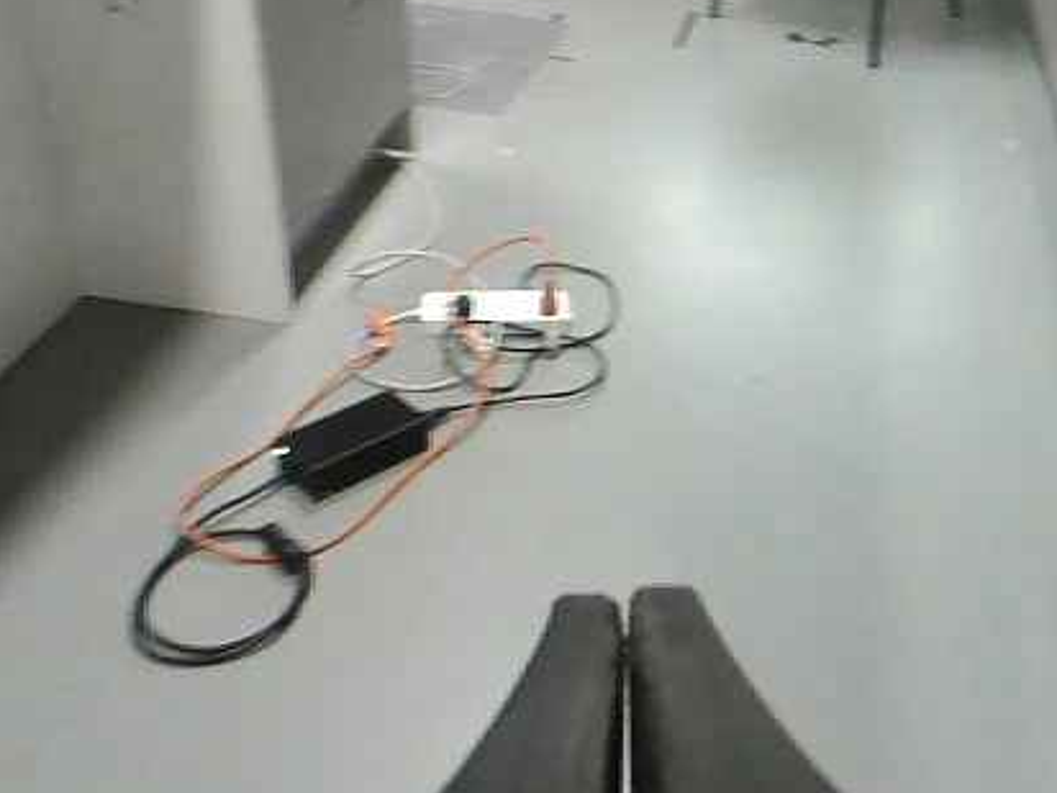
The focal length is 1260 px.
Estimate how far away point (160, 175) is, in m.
1.757
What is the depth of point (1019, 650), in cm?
138.9
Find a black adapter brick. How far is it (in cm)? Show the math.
Location: (375, 434)
Opposite edges: (284, 474), (418, 416)
Size in the image = √((418 - 284)² + (474 - 416)²) = 146 px
Actual size ≈ 17.7 cm
Depth = focal length · actual size / size in the image = 1260 · 17.7 / 146 = 152.8 cm
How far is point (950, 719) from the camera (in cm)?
130.4
